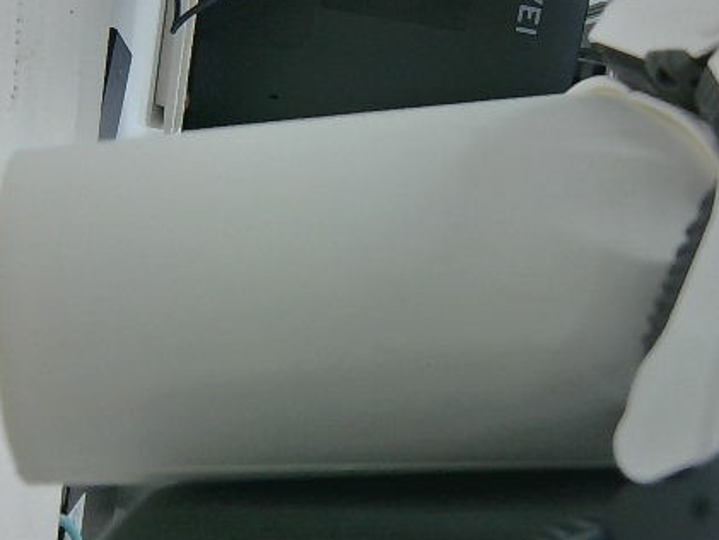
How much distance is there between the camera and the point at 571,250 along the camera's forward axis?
0.107 meters

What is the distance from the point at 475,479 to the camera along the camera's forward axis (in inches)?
4.34

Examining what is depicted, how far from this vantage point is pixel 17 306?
12.1cm

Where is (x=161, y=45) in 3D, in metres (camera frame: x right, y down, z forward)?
(-0.230, -0.261, 0.925)

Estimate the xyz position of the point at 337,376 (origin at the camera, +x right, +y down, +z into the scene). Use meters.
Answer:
(-0.003, 0.015, 0.112)

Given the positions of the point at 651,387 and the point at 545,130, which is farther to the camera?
the point at 545,130

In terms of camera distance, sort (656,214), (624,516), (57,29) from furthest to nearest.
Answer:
(57,29), (656,214), (624,516)

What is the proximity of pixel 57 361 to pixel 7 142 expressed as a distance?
0.909 feet

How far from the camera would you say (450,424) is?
0.114 metres

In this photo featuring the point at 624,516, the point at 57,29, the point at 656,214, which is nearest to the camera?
the point at 624,516

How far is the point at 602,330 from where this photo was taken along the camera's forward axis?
0.346 ft

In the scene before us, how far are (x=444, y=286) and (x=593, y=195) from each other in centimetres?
2.4

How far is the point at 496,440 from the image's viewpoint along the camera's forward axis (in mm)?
114

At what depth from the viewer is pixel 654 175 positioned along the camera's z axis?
0.354 feet

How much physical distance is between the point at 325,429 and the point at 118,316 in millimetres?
34

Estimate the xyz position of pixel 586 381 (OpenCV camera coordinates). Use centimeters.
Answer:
(3.1, 1.5, 10.8)

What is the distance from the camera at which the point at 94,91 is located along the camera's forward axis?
18.67 inches

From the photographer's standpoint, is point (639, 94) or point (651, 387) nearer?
point (651, 387)

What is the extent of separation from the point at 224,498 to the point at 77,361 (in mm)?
36

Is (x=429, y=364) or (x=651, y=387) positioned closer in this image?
(x=651, y=387)

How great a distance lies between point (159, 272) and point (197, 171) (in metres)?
0.017

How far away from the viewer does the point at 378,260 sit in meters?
0.111

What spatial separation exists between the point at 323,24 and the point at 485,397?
0.587 metres
